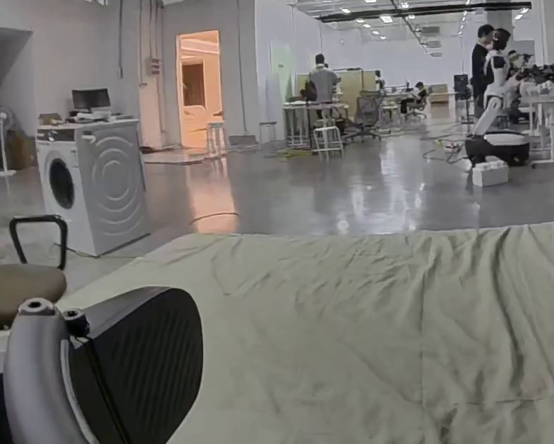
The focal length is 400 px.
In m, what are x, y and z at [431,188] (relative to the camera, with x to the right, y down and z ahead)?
(1.431, -0.286, 3.577)

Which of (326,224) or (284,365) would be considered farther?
(326,224)

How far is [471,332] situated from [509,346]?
3.25 inches

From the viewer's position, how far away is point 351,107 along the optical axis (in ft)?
21.45

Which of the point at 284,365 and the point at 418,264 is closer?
the point at 284,365

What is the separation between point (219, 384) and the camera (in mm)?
708

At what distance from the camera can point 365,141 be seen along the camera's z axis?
661.3 cm

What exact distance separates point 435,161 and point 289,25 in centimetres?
441.4

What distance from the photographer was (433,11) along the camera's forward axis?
600.4 centimetres

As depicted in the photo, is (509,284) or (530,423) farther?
(509,284)

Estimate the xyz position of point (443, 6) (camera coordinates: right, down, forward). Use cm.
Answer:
(284.5, -381.2, 597.5)

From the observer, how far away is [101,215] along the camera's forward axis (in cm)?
264.5

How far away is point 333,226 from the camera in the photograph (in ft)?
10.05

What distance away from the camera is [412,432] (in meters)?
0.52

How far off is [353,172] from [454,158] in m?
1.28

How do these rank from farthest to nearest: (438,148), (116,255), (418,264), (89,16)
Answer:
(89,16), (438,148), (116,255), (418,264)

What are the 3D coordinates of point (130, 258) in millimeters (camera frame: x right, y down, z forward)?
(-963, 277, 2622)

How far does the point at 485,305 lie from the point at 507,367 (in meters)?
0.21

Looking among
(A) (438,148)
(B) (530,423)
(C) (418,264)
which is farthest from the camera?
(A) (438,148)

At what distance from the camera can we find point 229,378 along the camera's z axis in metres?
0.72

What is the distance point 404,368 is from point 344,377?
0.10 m

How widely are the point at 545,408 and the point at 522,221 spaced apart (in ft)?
7.42

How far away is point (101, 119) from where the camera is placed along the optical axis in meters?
2.69
